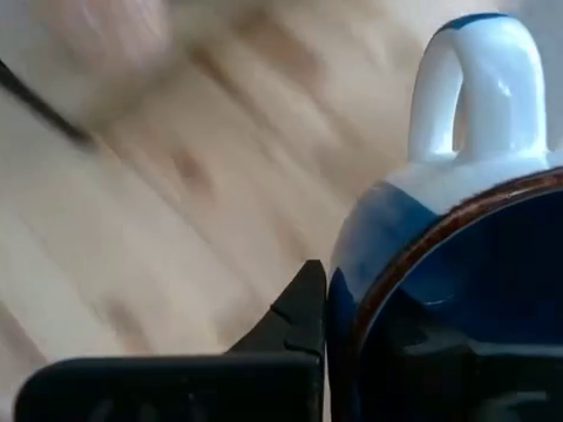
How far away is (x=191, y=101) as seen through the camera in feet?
1.055

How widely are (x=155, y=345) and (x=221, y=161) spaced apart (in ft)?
0.469

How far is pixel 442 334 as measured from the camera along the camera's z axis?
0.063 meters

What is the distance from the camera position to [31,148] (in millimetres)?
306

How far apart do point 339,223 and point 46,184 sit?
22.6 centimetres

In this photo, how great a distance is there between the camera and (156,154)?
0.306m

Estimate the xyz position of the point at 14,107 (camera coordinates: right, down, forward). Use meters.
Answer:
(-0.216, -0.084, 0.317)

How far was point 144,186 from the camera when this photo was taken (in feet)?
0.976

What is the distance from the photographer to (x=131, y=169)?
0.990 ft

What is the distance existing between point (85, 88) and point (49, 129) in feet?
0.196

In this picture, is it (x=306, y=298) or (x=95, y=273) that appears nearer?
(x=306, y=298)

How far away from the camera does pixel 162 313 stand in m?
0.269

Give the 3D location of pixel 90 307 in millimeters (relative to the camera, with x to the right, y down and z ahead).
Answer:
(-132, 67, 269)

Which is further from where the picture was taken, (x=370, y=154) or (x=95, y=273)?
(x=370, y=154)

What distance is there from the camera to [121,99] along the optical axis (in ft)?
1.043

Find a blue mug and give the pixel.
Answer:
[503, 281]

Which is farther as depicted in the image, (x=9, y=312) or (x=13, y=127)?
(x=13, y=127)

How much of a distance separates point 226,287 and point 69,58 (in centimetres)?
19.9
